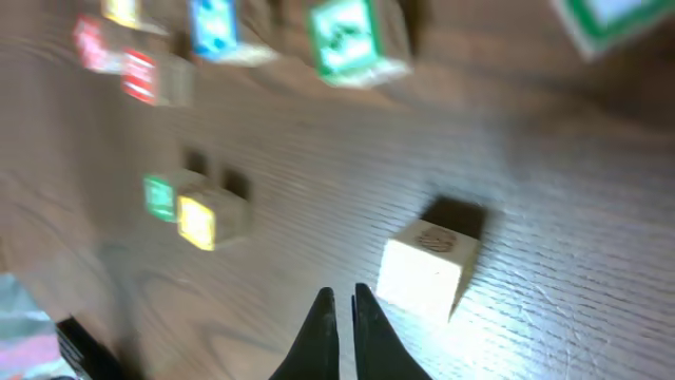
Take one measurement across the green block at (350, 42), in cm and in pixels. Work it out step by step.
Physical size ≈ 4.0 cm
Edge pixels: (312, 45), (407, 40)
Size in the image = √((407 − 312)² + (45 − 40)²) = 95 px
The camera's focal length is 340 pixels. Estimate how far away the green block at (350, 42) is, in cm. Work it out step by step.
Depth = focal length × physical size / size in the image = 340 × 4.0 / 95 = 14.3 cm
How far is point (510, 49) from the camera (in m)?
0.13
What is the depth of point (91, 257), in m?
0.43
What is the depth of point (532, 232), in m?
0.14
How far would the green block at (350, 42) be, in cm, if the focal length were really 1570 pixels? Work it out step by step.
Depth = focal length × physical size / size in the image = 1570 × 4.0 / 95 = 66.1 cm
